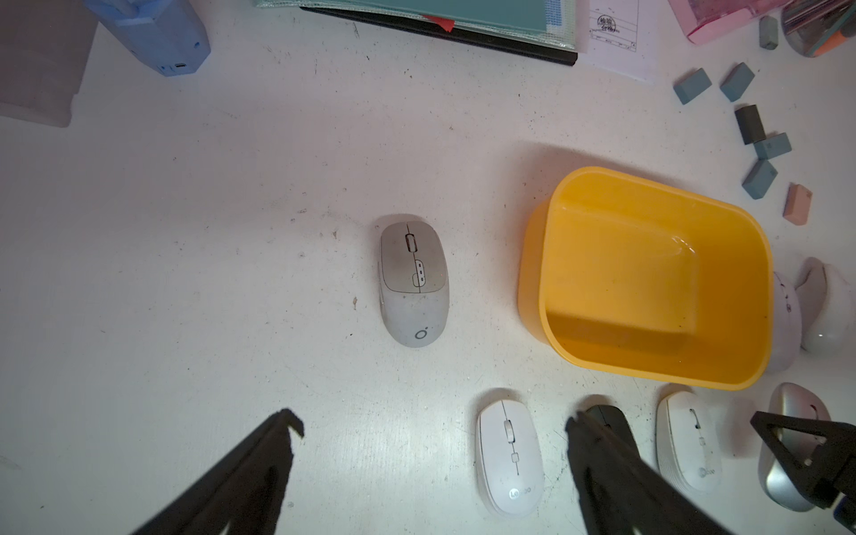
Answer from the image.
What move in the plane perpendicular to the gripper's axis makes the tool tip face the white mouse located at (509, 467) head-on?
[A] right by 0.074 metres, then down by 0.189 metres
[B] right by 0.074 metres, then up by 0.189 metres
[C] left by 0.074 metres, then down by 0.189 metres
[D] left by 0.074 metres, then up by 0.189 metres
[A] right by 0.074 metres, then down by 0.189 metres

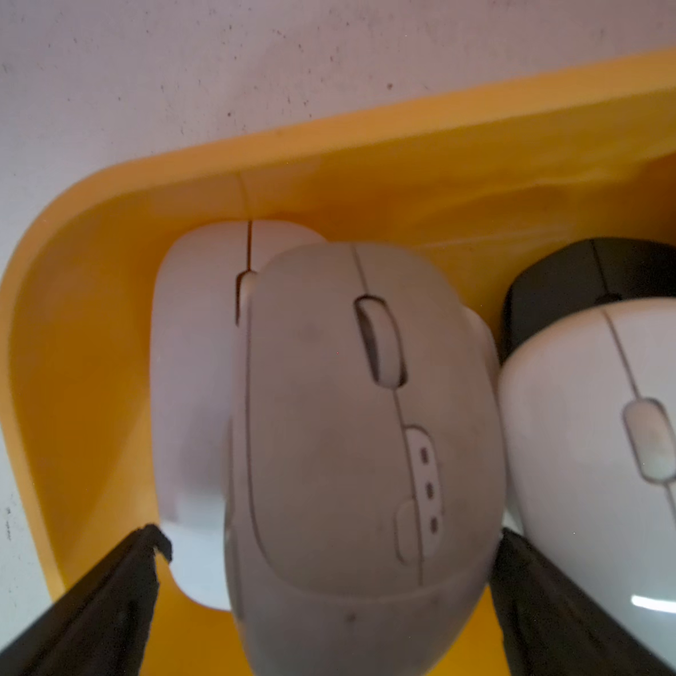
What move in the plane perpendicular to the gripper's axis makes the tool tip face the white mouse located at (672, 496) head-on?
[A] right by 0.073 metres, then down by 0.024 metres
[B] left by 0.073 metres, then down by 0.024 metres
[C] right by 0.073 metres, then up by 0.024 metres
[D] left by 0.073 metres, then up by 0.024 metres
[C] right by 0.073 metres, then up by 0.024 metres

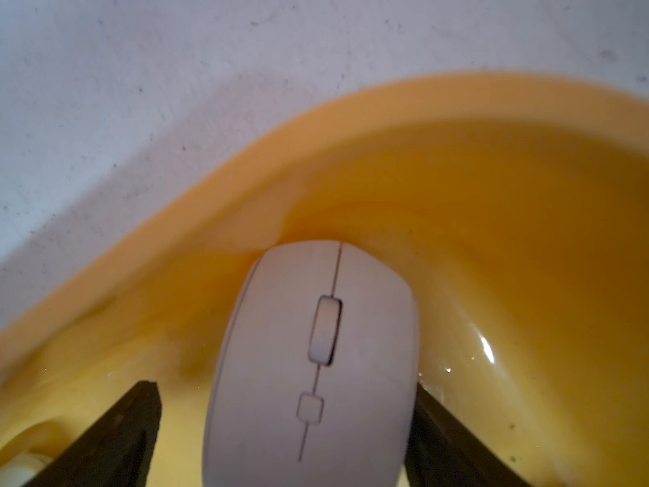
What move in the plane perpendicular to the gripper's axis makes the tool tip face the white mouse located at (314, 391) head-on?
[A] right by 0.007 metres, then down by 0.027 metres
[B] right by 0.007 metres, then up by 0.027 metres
[B] right by 0.007 metres, then up by 0.027 metres

